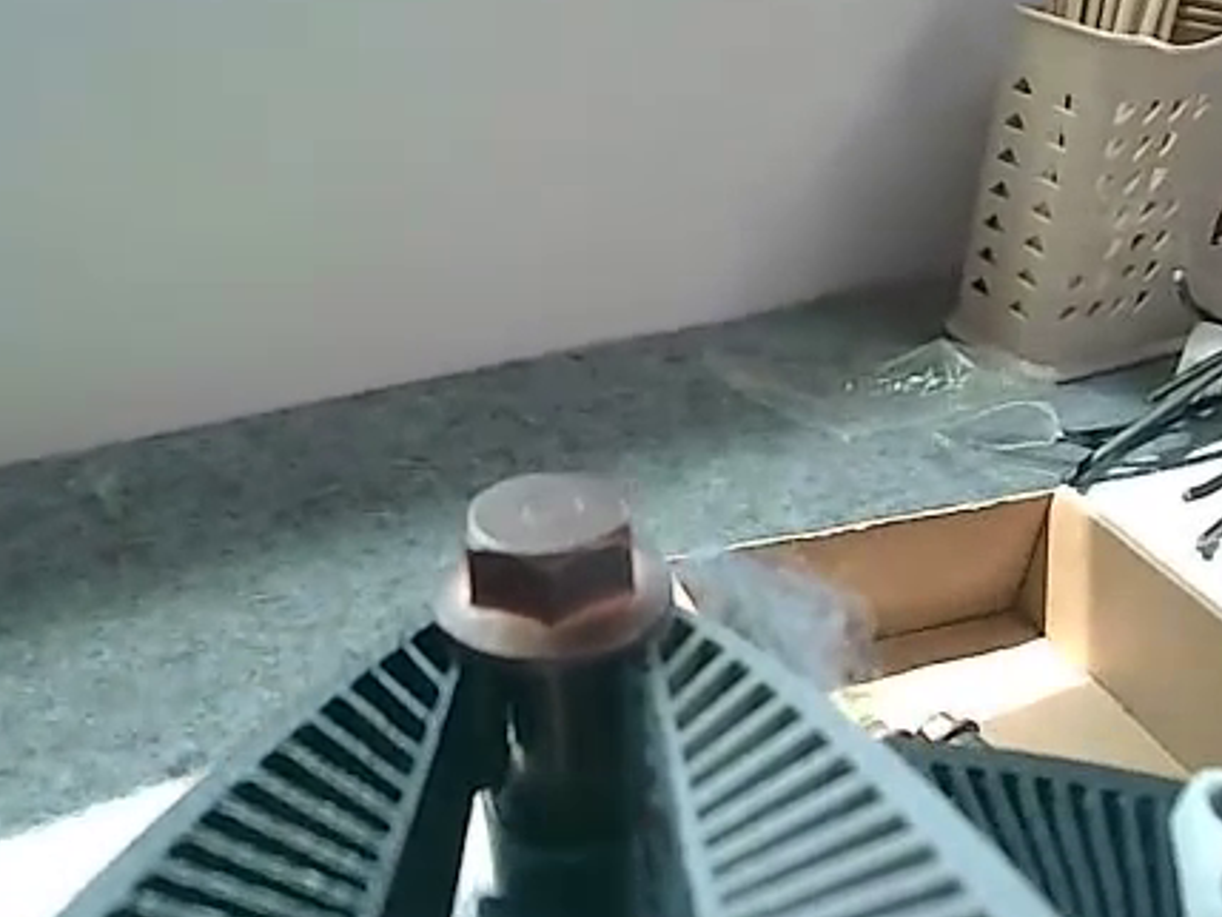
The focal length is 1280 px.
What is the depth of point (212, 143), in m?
0.448
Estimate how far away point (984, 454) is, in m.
0.508
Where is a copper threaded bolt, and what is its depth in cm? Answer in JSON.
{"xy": [545, 533], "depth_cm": 12.0}
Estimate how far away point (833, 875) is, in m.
0.088
